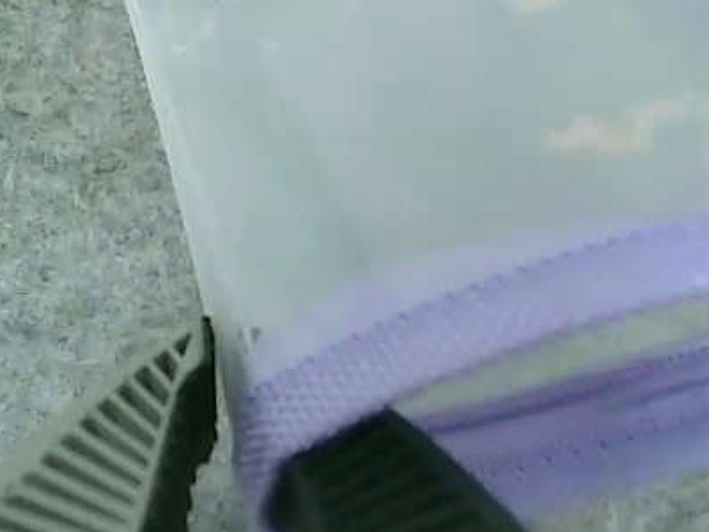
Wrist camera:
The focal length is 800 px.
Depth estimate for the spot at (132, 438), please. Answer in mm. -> Its depth is about 100mm.
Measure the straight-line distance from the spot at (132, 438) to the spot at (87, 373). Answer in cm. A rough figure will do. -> Close to 16cm.
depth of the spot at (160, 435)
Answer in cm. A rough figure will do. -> The depth is 10cm.
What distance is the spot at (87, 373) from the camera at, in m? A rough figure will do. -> Its depth is about 0.25m.
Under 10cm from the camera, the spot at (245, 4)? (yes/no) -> No
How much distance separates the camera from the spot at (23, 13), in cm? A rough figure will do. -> 23cm.
